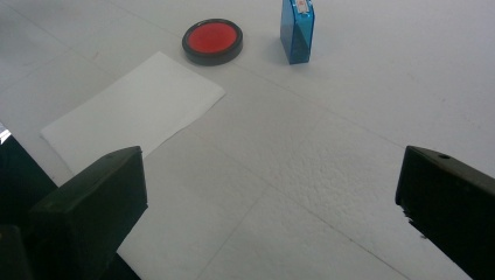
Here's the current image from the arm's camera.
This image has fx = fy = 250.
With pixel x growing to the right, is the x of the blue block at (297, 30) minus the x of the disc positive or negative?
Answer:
Positive
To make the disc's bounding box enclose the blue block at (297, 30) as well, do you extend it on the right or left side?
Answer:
Right
